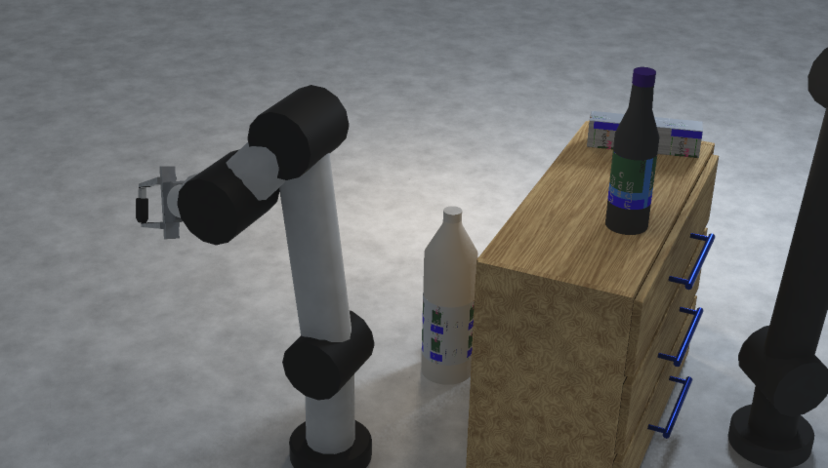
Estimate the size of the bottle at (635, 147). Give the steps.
Physical span: about 23.7 cm
Edges: (626, 234), (644, 68)
Span in pixels = sqrt((644 - 626)^2 + (234 - 68)^2) = 167 px
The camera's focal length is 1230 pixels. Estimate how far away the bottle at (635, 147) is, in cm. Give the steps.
Distance = focal length * physical span / span in pixels = 1230 * 23.7 / 167 = 174.6 cm
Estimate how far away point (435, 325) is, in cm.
202.3
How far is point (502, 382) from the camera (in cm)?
170.5
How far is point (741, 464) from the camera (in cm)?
190.7
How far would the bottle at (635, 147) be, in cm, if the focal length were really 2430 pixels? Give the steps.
Distance = focal length * physical span / span in pixels = 2430 * 23.7 / 167 = 344.9 cm
